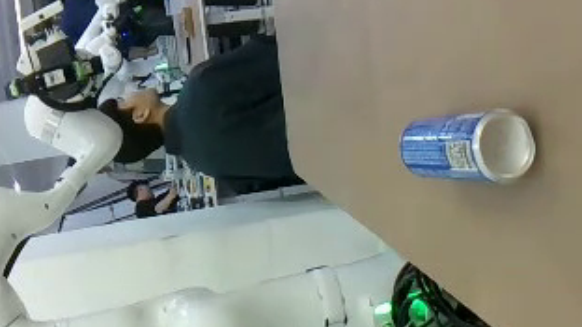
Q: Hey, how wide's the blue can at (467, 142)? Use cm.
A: About 4.7 cm, judging by the image.
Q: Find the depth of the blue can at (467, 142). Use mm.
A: The camera is 455 mm from the blue can at (467, 142).
